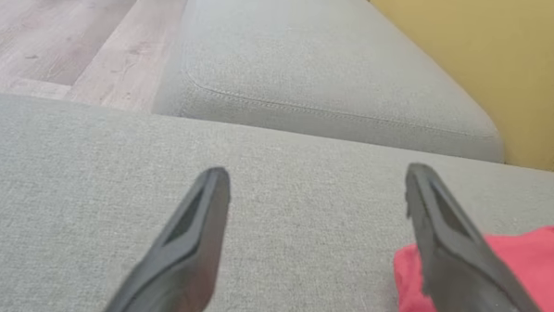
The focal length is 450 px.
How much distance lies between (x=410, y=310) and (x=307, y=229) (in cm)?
10.8

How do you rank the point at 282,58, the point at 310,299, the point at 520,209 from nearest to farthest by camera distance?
the point at 310,299 → the point at 520,209 → the point at 282,58

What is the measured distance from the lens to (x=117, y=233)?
29.6 centimetres

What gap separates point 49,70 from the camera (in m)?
1.308

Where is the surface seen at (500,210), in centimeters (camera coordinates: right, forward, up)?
(21.0, 41.0, -5.1)

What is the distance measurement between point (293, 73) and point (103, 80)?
2.718 ft

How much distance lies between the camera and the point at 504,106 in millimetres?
800

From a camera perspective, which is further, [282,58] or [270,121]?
[282,58]

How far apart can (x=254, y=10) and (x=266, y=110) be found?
0.357 meters

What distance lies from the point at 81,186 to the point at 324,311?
19.1 centimetres

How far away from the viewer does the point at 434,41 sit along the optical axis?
1.091 meters

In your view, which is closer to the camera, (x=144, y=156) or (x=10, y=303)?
(x=10, y=303)

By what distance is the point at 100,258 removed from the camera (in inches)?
10.89

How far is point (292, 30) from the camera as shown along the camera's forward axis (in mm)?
836

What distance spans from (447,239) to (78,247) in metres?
0.255

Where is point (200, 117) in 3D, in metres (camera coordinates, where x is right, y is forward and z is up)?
(-0.103, 0.631, 0.053)

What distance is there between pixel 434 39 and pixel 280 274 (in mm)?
965

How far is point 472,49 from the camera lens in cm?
93.1

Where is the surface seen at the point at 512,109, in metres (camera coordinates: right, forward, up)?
(0.421, 0.774, 0.083)

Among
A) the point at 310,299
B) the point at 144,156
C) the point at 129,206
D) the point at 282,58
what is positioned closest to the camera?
the point at 310,299

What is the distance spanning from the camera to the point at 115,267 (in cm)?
27.2

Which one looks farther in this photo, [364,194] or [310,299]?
[364,194]

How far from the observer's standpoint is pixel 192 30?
2.675 ft
